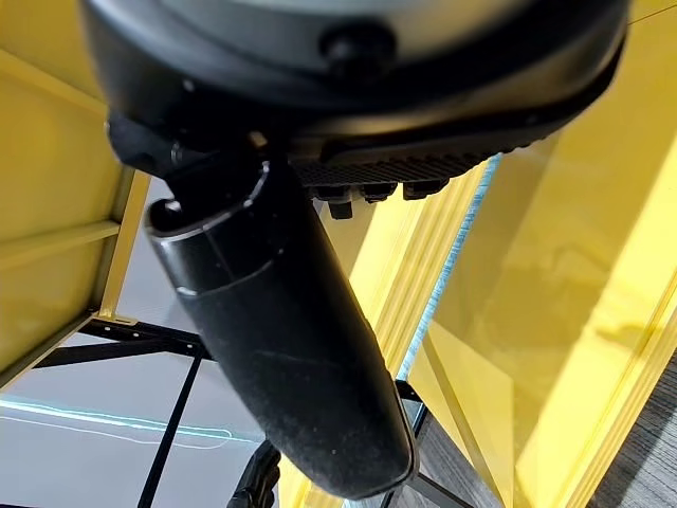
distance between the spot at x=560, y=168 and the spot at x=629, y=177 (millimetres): 132
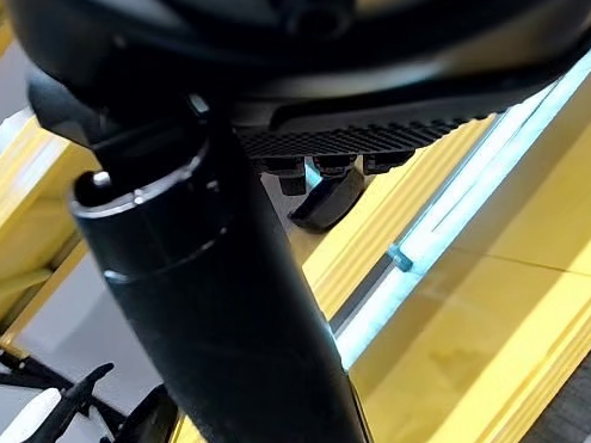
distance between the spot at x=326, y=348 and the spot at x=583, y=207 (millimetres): 843
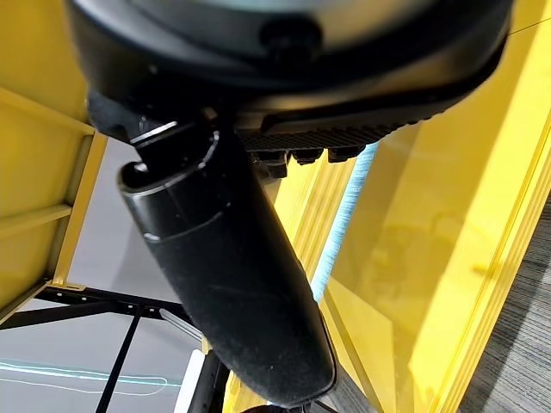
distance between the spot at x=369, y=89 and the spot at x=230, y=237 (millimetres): 43
